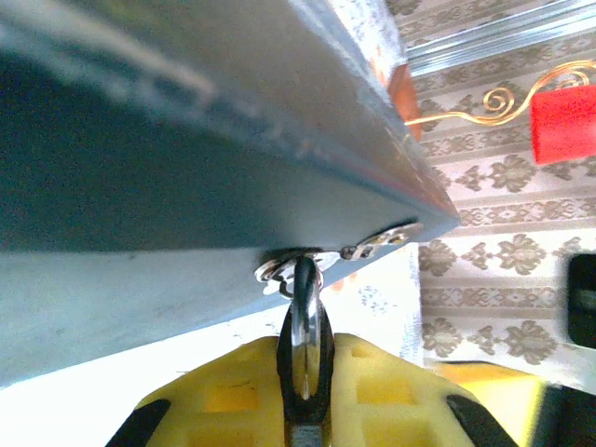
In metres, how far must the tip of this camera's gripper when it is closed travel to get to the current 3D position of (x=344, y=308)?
0.247

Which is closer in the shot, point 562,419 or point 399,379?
point 399,379

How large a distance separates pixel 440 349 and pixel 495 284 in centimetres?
14.7

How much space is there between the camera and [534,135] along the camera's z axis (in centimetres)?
41.3

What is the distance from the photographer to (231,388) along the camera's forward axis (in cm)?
7.1

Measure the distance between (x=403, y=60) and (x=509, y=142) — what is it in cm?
24.2

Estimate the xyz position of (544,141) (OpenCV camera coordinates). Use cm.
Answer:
(27.1, -9.2, 40.0)

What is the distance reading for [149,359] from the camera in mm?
152

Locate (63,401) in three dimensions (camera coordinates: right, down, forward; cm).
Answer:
(-8.0, 6.0, 12.2)

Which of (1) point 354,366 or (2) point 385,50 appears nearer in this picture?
(1) point 354,366

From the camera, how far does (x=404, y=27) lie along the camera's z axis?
667 mm

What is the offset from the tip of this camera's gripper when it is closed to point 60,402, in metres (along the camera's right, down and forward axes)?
(-0.083, 0.026, 0.027)

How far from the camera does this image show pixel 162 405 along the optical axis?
0.203ft

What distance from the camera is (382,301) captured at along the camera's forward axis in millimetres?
432

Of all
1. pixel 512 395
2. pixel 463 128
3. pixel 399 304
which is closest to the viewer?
pixel 512 395

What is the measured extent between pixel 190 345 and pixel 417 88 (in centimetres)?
72.3

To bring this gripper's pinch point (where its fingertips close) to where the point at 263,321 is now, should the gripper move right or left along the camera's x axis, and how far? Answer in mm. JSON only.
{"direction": "left", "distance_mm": 25}

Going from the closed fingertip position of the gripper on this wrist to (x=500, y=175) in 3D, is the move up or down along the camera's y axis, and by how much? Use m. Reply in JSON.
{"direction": "up", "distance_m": 0.120}

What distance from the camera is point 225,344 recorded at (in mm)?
193

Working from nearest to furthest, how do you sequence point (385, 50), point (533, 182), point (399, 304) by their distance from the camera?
point (399, 304) → point (385, 50) → point (533, 182)

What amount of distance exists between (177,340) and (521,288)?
0.600m

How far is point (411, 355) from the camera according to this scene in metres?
0.529

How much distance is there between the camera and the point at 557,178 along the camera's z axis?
59.3cm

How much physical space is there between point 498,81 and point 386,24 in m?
0.253

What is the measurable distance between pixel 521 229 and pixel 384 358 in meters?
0.635

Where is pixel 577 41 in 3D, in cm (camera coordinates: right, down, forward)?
(47.1, -31.1, 61.2)
